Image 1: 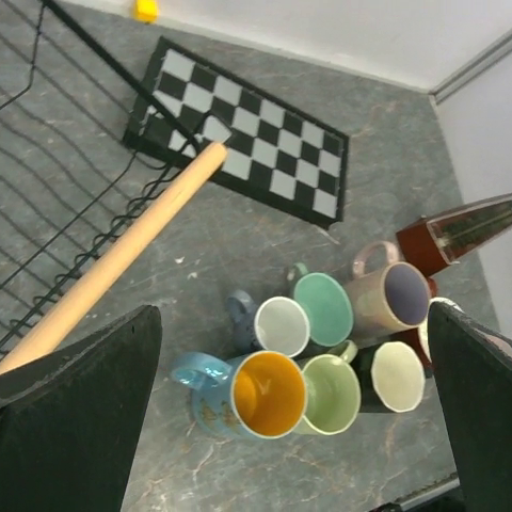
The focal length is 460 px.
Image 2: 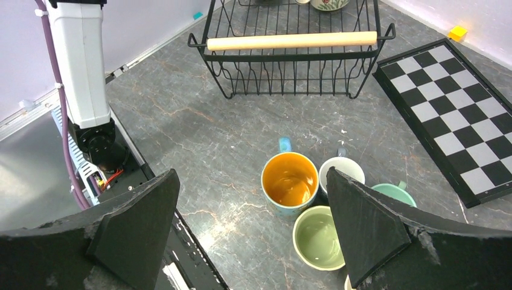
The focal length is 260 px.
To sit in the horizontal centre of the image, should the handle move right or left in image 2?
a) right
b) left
b
